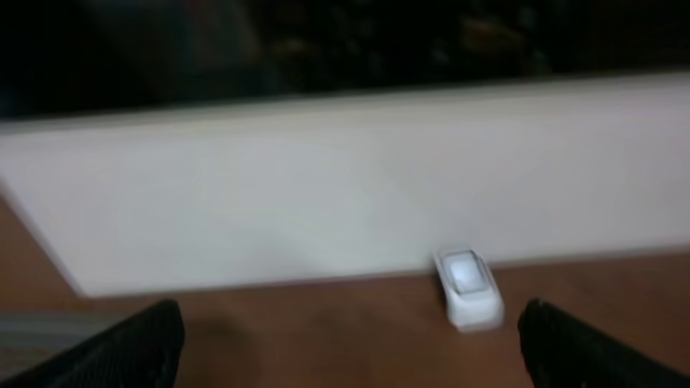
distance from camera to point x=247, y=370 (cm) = 60.3
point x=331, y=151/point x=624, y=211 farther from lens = point x=624, y=211
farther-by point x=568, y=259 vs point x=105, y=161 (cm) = 21.3
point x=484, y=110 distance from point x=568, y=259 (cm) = 43.9
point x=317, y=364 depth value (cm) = 60.5
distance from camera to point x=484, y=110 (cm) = 58.1
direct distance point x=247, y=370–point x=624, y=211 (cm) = 81.8
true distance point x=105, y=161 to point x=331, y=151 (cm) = 37.1
